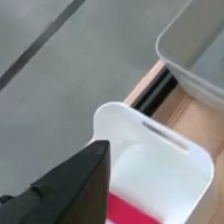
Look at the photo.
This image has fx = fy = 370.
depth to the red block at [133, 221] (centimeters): 37.8
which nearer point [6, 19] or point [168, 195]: point [168, 195]
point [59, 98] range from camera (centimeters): 171.9
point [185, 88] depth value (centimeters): 41.9
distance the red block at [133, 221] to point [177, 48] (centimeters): 19.2
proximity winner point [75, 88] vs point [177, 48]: point [177, 48]
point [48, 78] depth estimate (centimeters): 181.0
